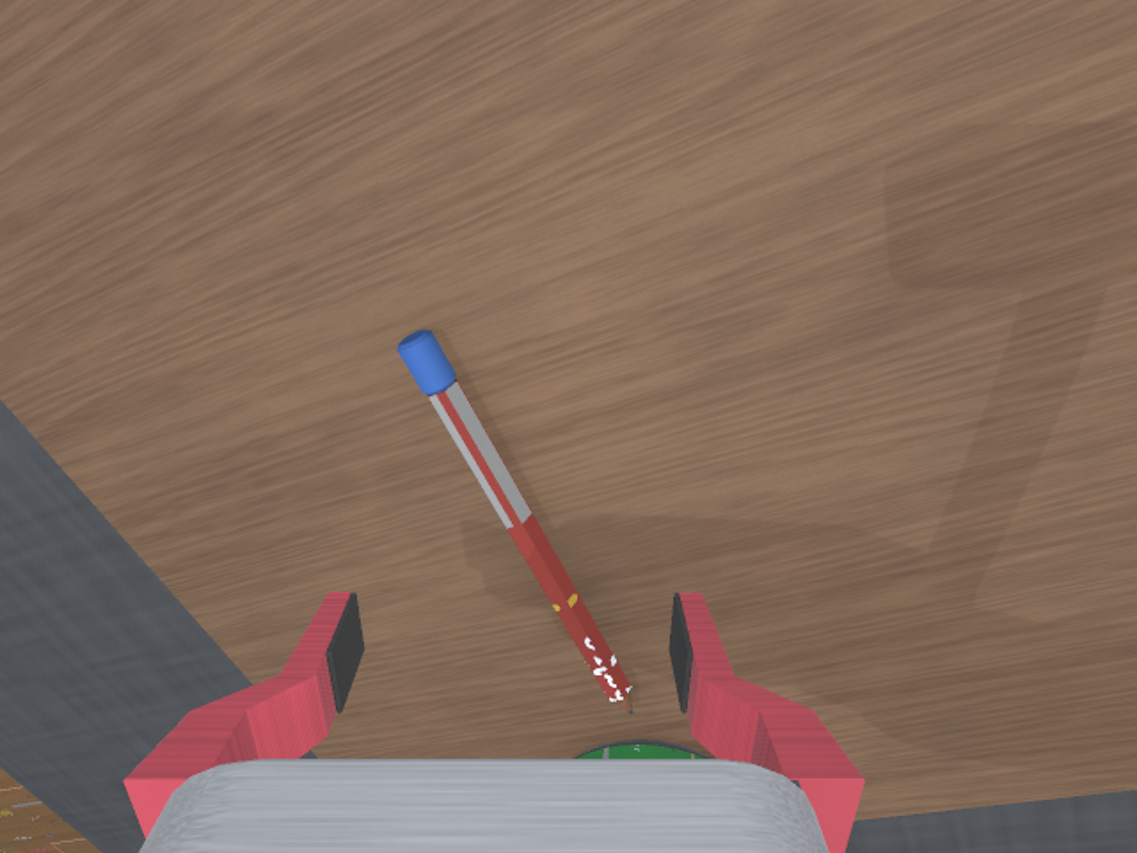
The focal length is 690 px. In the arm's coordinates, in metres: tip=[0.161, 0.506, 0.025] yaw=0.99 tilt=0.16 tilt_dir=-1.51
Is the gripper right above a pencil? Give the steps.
Pencil: pixel (512, 507)
Going straight down, the gripper lands at: (542, 513)
Gap right in the image ≈ -0.006 m
Gap up in the image ≈ 0.008 m
Image right, in the arm's axes = (cos(yaw), sin(yaw)) = (cos(0.99), sin(0.99)) = (0.549, 0.836)
Image up, in the arm's axes = (-sin(yaw), cos(yaw)) = (-0.836, 0.549)
Move = gap right * image right + gap up * image up = -0.006 * (0.549, 0.836) + 0.008 * (-0.836, 0.549) = (-0.010, -0.001) m
New position = tip + move = (0.161, 0.506) + (-0.010, -0.001) = (0.151, 0.505) m
Length of the move = sqrt((-0.010)^2 + (-0.001)^2) = 0.010 m
Lined up (within 0.02 m)? 0.010 < 0.02, so yes
